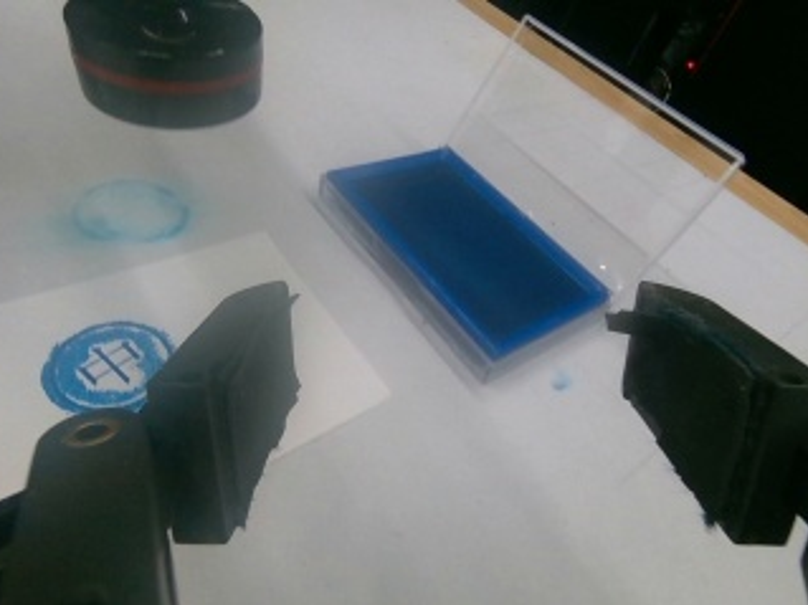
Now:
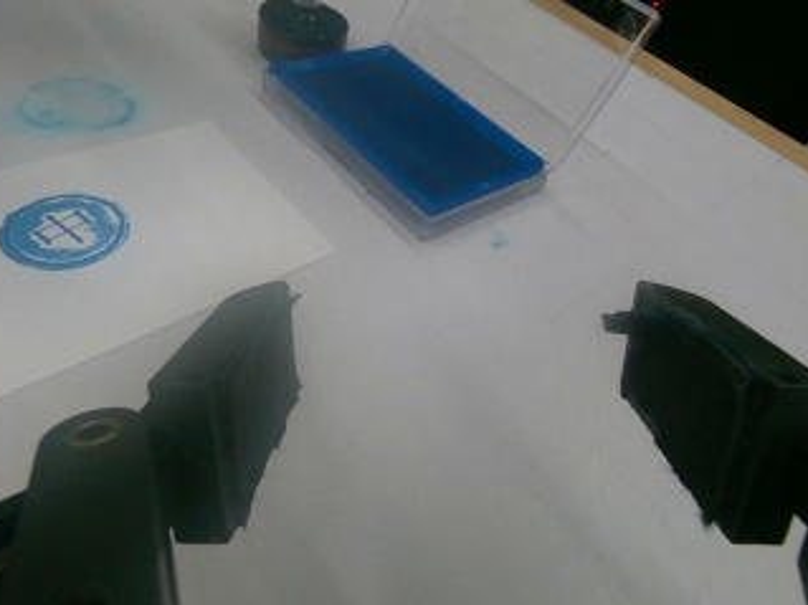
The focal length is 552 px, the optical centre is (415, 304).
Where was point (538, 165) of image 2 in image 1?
[603, 295]
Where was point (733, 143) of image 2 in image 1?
[796, 257]
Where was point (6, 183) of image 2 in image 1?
[54, 308]
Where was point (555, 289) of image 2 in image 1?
[623, 444]
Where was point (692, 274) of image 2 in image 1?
hidden
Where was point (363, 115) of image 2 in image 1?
[422, 232]
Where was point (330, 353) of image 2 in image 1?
[386, 527]
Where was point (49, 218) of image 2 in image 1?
[96, 352]
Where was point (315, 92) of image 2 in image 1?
[373, 205]
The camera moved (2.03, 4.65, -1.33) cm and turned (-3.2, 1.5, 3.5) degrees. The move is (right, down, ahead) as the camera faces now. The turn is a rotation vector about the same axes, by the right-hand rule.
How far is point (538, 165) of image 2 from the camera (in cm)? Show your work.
Match in image 1: (603, 295)
Lens distortion: small
Without the rotation = (603, 295) rotated by (3.2, -1.5, -3.5) degrees = (586, 253)
Parallax in y = 253 - 165 = 88 px
Pixels from centre = 253 - 304 = -51 px
Depth = (focal length × move down - pixels from centre × move ahead) / parallax = (552 × 4.65 - (-51) × (-1.33)) / 88 = (2566.8 - 67.83) / 88 = 2498.97 / 88 = 28.4 cm
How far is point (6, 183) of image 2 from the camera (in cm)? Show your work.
Match in image 1: (54, 308)
Lens distortion: small
Without the rotation = (54, 308) rotated by (3.2, -1.5, -3.5) degrees = (33, 300)
Parallax in y = 300 - 183 = 117 px
Pixels from centre = 300 - 304 = -4 px
Depth = (focal length × move down - pixels from centre × move ahead) / parallax = (552 × 4.65 - (-4) × (-1.33)) / 117 = (2566.8 - 5.32) / 117 = 2561.48 / 117 = 21.9 cm
